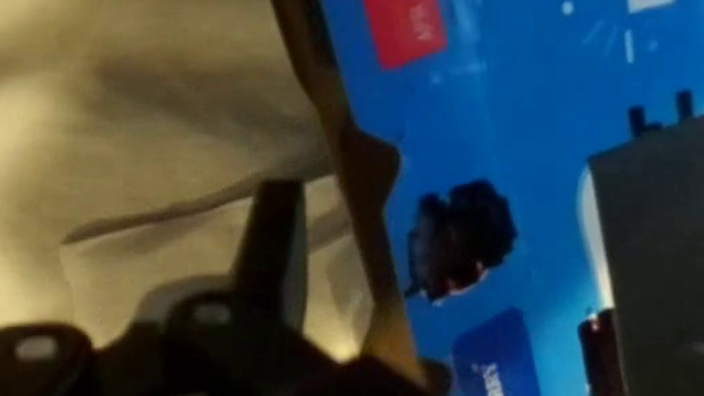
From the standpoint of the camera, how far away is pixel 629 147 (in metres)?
0.19

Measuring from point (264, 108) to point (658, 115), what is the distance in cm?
8.1

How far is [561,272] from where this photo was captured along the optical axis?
0.19m

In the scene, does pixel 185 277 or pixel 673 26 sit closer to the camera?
pixel 673 26

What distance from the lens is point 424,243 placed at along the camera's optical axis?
0.587 ft

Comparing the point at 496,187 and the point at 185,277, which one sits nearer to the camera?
the point at 496,187

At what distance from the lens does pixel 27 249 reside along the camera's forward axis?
0.673 feet

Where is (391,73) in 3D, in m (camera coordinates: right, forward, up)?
(0.007, 0.167, 0.021)

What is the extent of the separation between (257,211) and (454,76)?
0.05 metres

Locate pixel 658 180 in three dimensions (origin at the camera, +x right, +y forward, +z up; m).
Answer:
(0.062, 0.197, 0.004)

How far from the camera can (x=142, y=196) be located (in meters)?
0.21

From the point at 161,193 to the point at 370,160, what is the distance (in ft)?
0.19

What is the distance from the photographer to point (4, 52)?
187 mm

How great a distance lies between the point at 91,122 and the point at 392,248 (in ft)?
0.22

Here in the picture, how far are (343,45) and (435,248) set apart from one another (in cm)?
4.2

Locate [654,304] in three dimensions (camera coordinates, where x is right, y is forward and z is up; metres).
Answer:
(0.063, 0.206, -0.022)

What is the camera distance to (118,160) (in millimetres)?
203

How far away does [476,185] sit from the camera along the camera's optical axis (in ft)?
0.59

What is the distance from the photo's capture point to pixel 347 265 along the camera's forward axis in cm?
22.2
